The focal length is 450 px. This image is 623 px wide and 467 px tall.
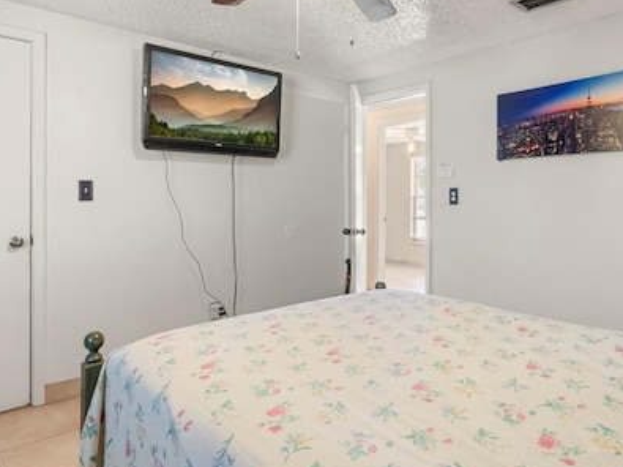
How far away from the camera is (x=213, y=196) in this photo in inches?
127

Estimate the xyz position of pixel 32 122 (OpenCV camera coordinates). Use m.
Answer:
(-1.53, -0.63, 2.57)

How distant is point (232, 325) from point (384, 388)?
753 mm

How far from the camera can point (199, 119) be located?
9.70ft

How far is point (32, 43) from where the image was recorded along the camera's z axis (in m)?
2.54

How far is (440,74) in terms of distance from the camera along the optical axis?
10.6 feet

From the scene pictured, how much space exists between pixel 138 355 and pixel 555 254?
2.38m

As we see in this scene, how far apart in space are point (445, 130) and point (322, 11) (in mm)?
1326

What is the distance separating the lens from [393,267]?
752 centimetres

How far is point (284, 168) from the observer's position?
3.58 meters

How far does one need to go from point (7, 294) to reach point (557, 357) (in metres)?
2.69

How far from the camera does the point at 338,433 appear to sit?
3.16 feet

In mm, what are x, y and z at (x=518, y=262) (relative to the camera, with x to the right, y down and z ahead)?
(1370, 187, 2861)

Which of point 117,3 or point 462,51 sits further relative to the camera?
point 462,51

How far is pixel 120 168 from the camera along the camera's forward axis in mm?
2873

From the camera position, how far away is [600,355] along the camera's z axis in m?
1.34

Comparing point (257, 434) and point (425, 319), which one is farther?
point (425, 319)

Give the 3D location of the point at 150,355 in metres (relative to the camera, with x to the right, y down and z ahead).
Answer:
(-0.48, 0.37, 1.45)

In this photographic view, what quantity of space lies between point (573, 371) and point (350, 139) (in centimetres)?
300

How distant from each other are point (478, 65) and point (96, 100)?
252cm

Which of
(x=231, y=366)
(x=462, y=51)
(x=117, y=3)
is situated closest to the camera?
(x=231, y=366)

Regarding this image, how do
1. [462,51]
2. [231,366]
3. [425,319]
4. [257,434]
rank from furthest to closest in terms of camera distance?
[462,51] > [425,319] > [231,366] > [257,434]

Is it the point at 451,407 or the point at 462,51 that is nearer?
the point at 451,407
